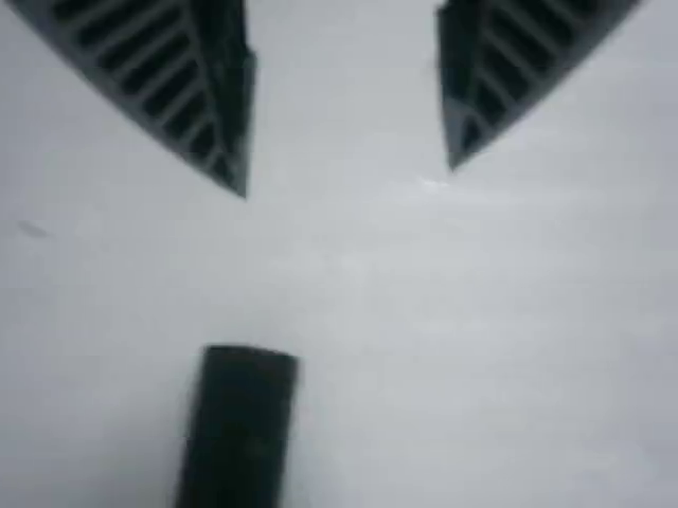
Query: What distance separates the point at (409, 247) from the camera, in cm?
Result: about 19.5cm
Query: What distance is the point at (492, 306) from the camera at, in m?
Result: about 0.193m
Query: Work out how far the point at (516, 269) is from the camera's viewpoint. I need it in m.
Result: about 0.190m
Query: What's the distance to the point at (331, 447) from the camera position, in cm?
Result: about 21.2cm
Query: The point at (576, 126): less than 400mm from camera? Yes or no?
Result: yes
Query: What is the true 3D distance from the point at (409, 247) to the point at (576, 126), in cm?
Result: about 7.7cm
